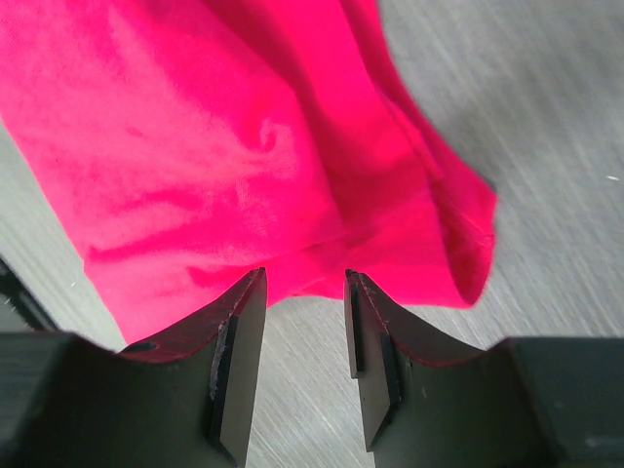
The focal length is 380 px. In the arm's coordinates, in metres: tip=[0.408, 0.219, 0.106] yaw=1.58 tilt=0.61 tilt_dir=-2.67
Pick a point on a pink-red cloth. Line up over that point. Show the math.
Pink-red cloth: pixel (205, 140)
Where the gripper would land: (337, 237)
Error right in the image ~ -0.065 m
Error up in the image ~ 0.048 m
Image right, in the arm's axes = (cos(yaw), sin(yaw)) = (cos(1.58), sin(1.58)) = (-0.009, 1.000)
Image up, in the arm's axes = (-sin(yaw), cos(yaw)) = (-1.000, -0.009)
Move = error right * image right + error up * image up = -0.065 * (-0.009, 1.000) + 0.048 * (-1.000, -0.009) = (-0.047, -0.065) m
Goal = tip + move = (0.408, 0.219) + (-0.047, -0.065) = (0.361, 0.154) m
Length of the move = sqrt((-0.047)**2 + (-0.065)**2) = 0.080 m
Already lined up (within 0.02 m)? 0.080 >= 0.02, so no
